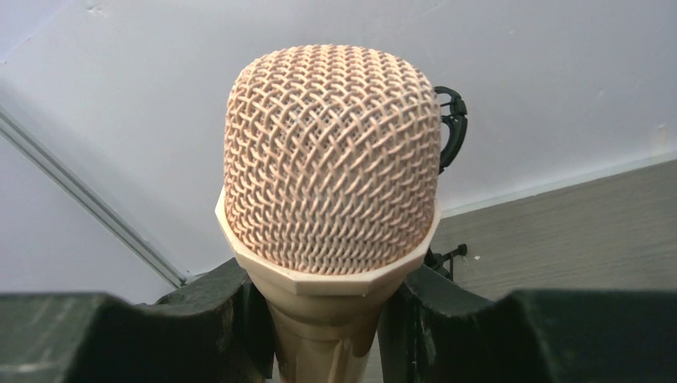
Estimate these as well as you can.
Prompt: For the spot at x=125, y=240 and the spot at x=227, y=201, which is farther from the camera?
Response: The farther one is the spot at x=125, y=240.

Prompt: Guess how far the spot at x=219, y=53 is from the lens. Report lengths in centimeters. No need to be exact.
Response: The spot at x=219, y=53 sits about 55 cm away.

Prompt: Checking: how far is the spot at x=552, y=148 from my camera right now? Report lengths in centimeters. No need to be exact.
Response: It's roughly 54 cm from the lens.

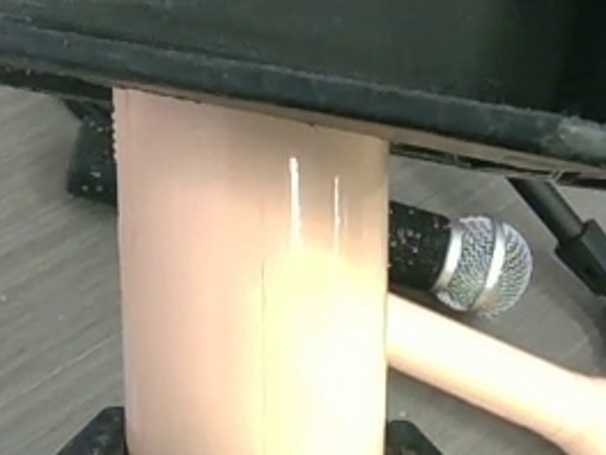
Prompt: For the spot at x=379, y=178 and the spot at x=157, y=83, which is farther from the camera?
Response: The farther one is the spot at x=379, y=178.

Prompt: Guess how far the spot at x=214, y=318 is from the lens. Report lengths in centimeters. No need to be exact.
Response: The spot at x=214, y=318 sits about 11 cm away.

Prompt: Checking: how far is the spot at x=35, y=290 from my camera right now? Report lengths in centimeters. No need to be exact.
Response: It's roughly 45 cm from the lens.

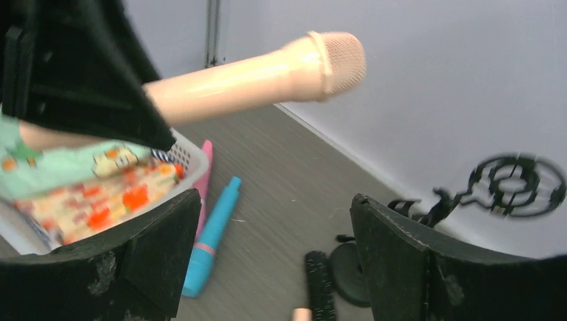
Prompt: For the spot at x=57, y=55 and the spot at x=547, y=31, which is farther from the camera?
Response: The farther one is the spot at x=547, y=31.

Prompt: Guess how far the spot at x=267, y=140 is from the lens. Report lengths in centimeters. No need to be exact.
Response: The spot at x=267, y=140 sits about 70 cm away.

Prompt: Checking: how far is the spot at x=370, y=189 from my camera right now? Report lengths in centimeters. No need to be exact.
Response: It's roughly 66 cm from the lens.

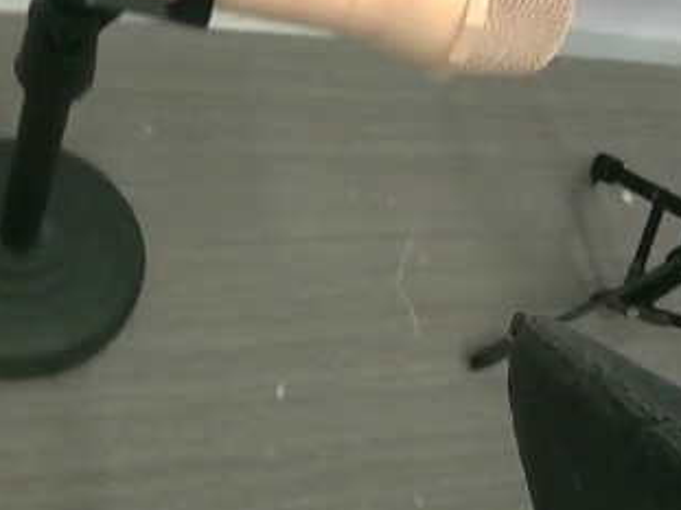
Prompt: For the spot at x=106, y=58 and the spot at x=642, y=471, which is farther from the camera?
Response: The farther one is the spot at x=106, y=58.

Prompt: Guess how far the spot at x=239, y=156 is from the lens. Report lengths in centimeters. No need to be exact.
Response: The spot at x=239, y=156 sits about 47 cm away.

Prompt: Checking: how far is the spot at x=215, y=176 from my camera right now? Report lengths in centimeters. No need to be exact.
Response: It's roughly 46 cm from the lens.

